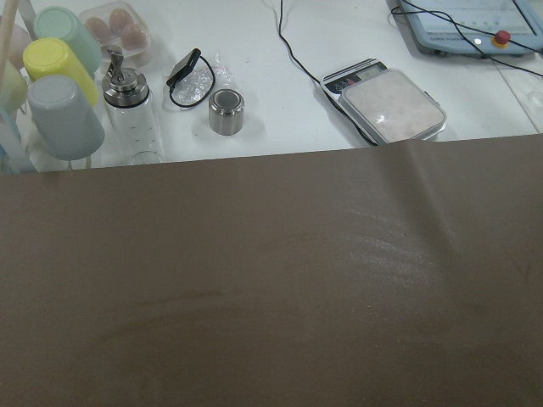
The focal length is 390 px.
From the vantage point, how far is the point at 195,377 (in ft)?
1.227

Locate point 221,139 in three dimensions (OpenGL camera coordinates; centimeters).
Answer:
(-8.2, 10.9, -64.6)

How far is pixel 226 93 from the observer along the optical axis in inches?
24.60

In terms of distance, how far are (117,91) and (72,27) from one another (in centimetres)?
14.3

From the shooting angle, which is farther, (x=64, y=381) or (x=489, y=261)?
(x=489, y=261)

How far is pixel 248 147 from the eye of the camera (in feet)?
2.116

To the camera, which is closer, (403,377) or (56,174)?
(403,377)

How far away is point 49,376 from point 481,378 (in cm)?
42.2

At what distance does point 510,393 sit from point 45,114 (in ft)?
1.901

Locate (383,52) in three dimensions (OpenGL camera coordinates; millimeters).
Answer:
(228, 316, -810)

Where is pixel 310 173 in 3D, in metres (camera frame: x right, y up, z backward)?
(0.049, 0.042, -0.506)

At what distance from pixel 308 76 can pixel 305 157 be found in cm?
29.3

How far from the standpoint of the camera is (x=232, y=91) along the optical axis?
62.9 cm

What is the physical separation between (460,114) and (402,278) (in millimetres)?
439

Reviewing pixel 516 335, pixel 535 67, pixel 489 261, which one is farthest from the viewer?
pixel 535 67

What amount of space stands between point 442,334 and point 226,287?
9.34 inches

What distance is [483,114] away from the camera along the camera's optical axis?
2.462ft

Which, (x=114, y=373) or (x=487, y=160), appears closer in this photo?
(x=114, y=373)

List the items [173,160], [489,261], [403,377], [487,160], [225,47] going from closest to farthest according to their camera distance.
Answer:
1. [403,377]
2. [489,261]
3. [487,160]
4. [173,160]
5. [225,47]

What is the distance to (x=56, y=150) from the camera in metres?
0.483

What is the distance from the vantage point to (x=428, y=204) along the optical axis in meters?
0.504

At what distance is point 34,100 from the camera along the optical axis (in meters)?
0.437

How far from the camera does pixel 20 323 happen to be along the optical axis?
37.8cm
